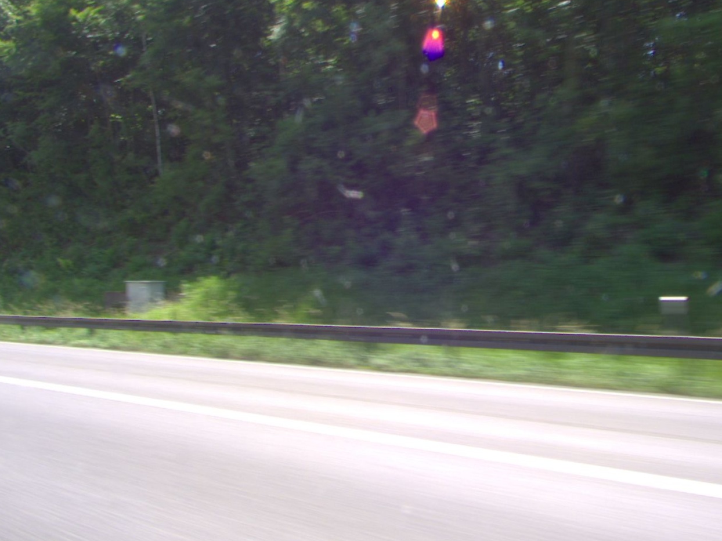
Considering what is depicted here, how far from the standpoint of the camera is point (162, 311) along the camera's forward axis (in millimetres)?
18437

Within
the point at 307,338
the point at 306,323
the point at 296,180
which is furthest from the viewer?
the point at 296,180

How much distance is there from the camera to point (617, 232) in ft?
49.3

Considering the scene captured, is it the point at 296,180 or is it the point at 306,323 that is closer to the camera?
the point at 306,323

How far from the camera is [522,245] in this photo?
15.2 meters

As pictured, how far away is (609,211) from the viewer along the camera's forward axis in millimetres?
14788

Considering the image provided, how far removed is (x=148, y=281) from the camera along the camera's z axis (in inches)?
799

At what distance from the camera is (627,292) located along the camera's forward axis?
11.6m

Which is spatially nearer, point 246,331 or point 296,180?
point 246,331

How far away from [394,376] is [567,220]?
749cm

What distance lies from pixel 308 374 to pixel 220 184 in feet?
67.0

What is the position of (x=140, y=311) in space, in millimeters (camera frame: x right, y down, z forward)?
(-6922, 1264, 18608)

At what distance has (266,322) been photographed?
14478 mm

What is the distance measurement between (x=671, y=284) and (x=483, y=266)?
4.98 meters

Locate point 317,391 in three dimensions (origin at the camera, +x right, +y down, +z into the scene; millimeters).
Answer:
(-633, 1727, 8526)

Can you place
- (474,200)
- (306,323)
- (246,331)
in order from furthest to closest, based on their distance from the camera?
(474,200)
(306,323)
(246,331)

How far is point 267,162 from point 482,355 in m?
16.4

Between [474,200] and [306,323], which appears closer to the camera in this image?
[306,323]

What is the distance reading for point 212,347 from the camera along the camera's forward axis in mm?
13730

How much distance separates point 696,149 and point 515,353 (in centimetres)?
947

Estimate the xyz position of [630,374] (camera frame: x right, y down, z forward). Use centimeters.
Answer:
(406, 152, 828)

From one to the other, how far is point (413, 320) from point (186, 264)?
12744 mm

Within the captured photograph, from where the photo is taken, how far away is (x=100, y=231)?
32.3m
